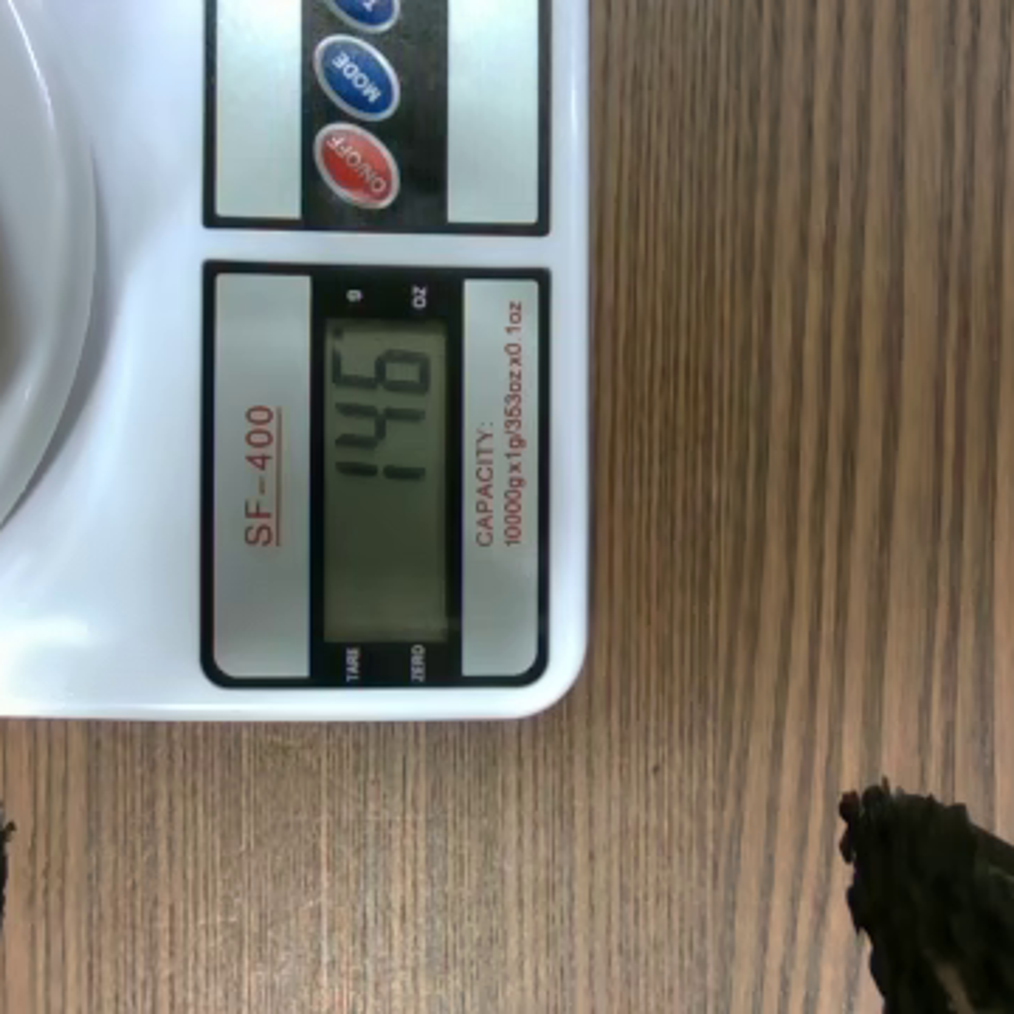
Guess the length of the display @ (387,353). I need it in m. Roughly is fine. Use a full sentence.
The span of the display @ (387,353) along its longest direction is 0.05 m.
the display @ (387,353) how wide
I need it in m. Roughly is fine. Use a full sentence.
Width-wise, the display @ (387,353) comes in at 0.02 m.
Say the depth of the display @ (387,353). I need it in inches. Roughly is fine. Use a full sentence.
From the viewpoint of this photo, the display @ (387,353) is 6 in away.
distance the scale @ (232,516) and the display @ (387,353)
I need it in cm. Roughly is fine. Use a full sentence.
The segment joining the scale @ (232,516) and the display @ (387,353) has a length of 4 cm.
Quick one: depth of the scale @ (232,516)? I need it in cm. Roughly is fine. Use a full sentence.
The z-distance from the camera to the scale @ (232,516) is 15 cm.
